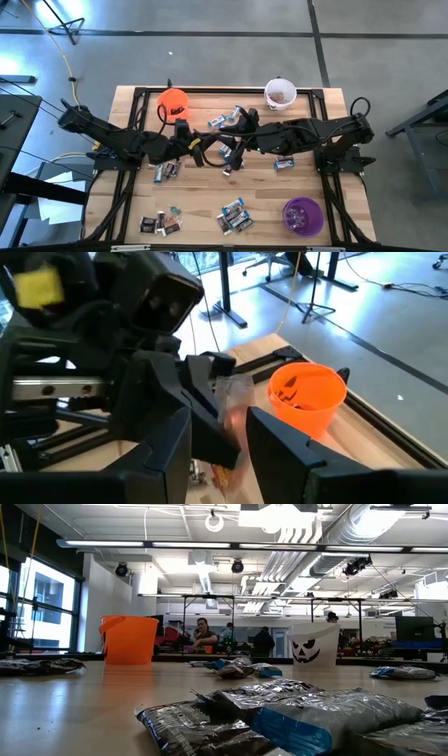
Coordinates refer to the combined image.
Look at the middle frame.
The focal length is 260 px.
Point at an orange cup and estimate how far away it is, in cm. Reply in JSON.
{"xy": [306, 392], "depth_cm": 61.0}
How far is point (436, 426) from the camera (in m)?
1.478
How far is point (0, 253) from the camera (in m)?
0.158
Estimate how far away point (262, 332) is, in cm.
246.6
